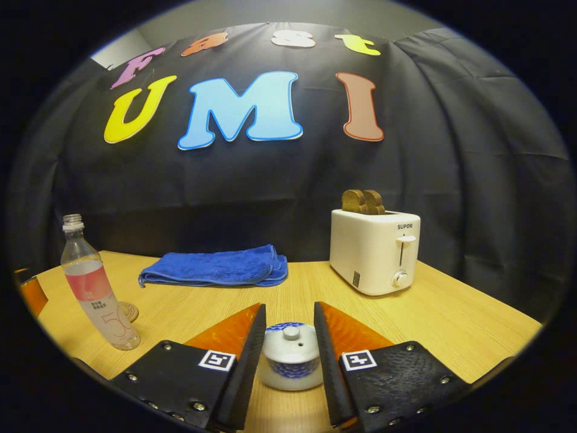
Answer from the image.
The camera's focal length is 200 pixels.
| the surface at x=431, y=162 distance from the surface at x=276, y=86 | 581 mm. |
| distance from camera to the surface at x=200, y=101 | 449 mm. |
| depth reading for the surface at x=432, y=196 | 500 mm. |
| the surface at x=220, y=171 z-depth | 476 mm. |
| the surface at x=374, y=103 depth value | 509 mm. |
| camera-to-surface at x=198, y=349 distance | 62 mm. |
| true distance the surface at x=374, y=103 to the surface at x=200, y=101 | 576 mm. |
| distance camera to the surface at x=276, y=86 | 472 mm. |
